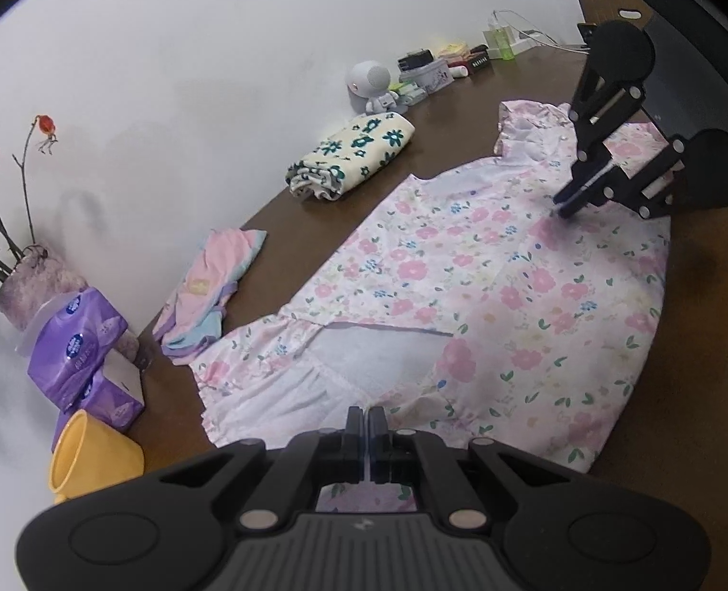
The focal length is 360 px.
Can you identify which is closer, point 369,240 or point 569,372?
point 569,372

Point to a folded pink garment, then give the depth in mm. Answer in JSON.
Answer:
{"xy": [212, 282], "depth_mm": 431}

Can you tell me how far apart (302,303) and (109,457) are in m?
0.24

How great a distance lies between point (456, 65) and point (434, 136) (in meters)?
0.42

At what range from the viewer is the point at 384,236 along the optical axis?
319 millimetres

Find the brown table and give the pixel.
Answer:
(675,416)

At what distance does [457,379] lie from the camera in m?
0.18

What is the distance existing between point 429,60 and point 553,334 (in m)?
0.75

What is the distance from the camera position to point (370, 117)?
0.51 metres

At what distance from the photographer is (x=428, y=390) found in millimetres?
173

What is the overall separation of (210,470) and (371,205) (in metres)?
0.37

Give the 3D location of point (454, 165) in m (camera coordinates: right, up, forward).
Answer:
(0.105, 0.155, 0.389)

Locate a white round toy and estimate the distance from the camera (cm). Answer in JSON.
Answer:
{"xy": [372, 89], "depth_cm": 62.2}

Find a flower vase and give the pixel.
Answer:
(31, 277)

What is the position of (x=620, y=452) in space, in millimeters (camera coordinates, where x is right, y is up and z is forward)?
(123, -71, 123)

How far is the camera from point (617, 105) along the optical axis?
147 mm

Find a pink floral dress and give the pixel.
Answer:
(485,291)

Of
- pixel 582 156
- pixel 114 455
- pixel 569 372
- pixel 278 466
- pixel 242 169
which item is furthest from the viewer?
pixel 242 169

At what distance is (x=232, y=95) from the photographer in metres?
0.53

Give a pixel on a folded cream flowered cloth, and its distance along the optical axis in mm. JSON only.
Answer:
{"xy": [350, 158], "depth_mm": 444}

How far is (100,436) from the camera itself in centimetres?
24.8

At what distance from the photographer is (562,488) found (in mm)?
60

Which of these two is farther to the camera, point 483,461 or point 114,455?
point 114,455
